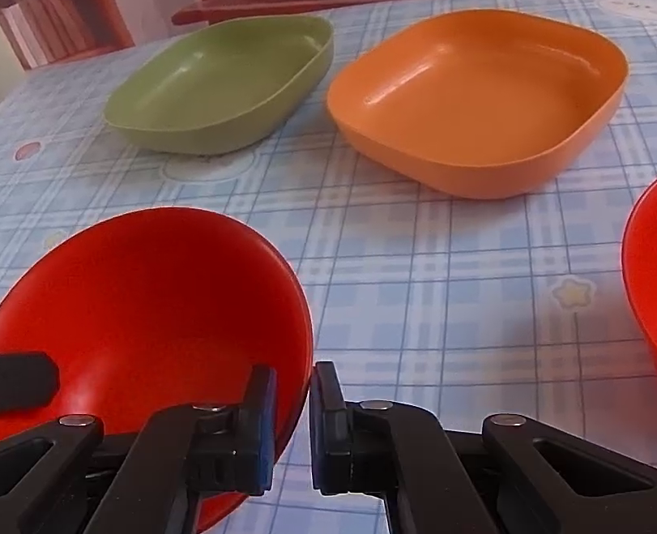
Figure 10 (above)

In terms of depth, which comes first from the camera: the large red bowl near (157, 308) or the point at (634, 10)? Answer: the large red bowl near (157, 308)
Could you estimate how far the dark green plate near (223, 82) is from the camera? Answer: 17 inches
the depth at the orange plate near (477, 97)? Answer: 13 inches
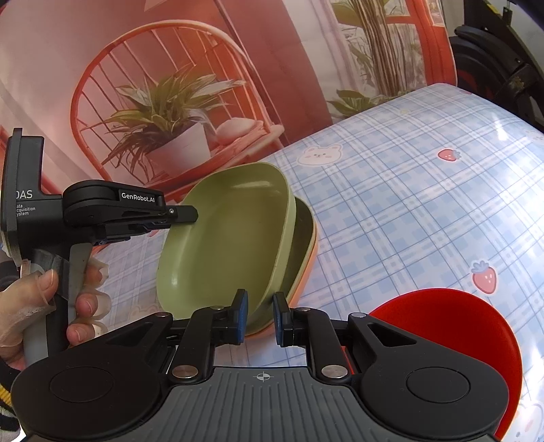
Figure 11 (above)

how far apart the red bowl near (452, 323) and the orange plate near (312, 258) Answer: 5 inches
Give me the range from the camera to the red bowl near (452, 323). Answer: 5 inches
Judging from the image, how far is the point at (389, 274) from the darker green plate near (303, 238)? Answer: 3 inches
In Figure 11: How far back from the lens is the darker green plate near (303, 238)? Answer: 8 inches
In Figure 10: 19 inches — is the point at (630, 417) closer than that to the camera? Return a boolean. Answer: true
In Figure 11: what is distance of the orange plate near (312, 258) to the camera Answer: 8 inches
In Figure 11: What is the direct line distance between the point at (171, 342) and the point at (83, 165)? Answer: 23 inches
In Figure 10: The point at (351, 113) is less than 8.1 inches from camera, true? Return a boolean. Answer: false
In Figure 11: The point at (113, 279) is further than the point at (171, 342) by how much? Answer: 12 inches
